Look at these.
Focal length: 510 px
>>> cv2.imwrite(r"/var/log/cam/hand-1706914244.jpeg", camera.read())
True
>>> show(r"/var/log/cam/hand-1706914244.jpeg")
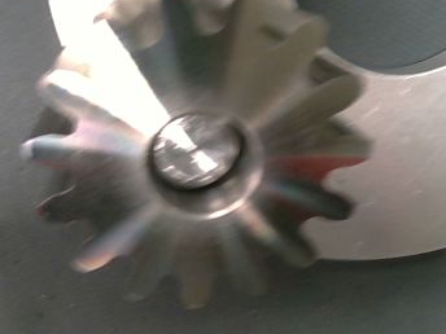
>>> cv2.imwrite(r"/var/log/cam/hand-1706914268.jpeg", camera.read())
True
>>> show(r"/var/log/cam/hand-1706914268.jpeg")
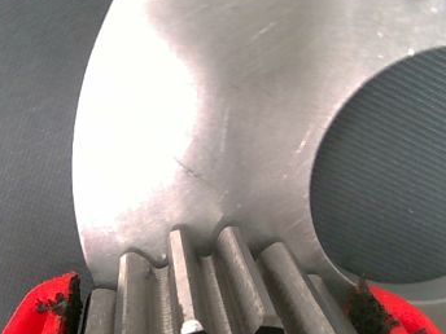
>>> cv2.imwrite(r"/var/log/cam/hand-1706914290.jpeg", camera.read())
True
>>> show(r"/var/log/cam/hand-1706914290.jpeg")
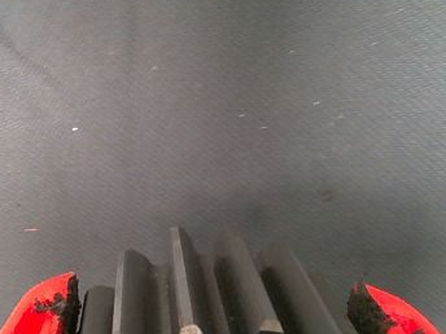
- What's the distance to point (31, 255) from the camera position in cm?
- approx. 12.6cm
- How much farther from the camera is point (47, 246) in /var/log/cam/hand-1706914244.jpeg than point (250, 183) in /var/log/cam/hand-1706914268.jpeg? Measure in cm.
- 2.5cm
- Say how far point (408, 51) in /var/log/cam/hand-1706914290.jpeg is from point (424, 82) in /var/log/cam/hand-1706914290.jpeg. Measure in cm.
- approx. 0.8cm
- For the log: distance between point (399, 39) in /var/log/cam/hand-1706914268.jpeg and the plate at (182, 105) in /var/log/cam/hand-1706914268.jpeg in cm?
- approx. 4.1cm
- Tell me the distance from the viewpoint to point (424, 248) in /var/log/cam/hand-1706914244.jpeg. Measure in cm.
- approx. 13.2cm
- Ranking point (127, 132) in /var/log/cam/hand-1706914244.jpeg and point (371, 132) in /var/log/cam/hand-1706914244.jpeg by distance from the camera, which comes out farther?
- point (371, 132) in /var/log/cam/hand-1706914244.jpeg
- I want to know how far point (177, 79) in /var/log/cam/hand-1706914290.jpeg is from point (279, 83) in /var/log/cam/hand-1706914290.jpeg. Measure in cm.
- approx. 2.3cm
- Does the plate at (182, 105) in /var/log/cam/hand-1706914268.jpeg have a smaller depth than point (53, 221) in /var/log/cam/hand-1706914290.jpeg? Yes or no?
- yes
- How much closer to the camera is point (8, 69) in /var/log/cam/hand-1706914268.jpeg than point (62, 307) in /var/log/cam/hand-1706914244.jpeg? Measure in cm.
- 3.5cm
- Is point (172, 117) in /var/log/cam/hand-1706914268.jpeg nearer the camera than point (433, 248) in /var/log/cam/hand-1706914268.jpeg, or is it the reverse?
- point (172, 117) in /var/log/cam/hand-1706914268.jpeg
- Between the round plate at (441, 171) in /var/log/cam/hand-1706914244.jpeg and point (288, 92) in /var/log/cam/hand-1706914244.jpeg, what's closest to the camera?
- point (288, 92) in /var/log/cam/hand-1706914244.jpeg
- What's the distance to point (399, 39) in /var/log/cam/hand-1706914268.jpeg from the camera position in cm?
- approx. 9.6cm
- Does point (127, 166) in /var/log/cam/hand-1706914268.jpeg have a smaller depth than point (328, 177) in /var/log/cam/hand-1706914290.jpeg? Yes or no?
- yes
